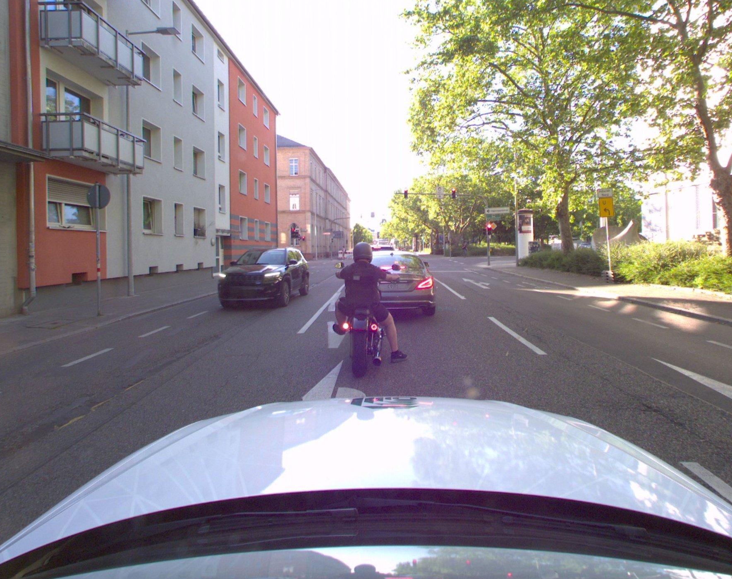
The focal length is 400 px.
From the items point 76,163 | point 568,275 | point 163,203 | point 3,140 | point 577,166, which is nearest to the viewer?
point 3,140

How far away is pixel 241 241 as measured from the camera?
78.2ft

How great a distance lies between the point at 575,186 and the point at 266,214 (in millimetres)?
20165

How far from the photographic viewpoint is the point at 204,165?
61.9ft

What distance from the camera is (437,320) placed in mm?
8271

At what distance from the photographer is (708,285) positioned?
1074 centimetres

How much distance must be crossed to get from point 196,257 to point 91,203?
6320mm

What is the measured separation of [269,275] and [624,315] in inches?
339

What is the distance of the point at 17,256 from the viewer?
972 centimetres

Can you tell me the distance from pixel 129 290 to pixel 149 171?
14.3 feet

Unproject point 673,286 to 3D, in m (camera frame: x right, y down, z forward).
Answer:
(9.34, -0.12, 11.96)

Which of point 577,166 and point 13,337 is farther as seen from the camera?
point 577,166

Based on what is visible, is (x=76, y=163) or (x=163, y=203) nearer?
(x=76, y=163)

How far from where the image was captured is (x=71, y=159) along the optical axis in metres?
10.4

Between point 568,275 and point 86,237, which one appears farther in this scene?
point 568,275

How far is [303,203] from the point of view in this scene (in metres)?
48.1

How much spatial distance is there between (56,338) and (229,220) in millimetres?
15103

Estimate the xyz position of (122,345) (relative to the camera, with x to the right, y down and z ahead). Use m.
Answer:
(-4.16, 0.90, 7.15)

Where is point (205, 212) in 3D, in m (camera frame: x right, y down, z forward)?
(-7.66, -3.70, 19.14)

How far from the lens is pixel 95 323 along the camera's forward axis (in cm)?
933

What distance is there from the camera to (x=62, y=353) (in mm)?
6740

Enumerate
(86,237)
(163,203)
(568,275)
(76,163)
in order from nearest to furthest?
(76,163)
(86,237)
(163,203)
(568,275)

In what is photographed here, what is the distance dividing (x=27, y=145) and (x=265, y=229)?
19.2 m
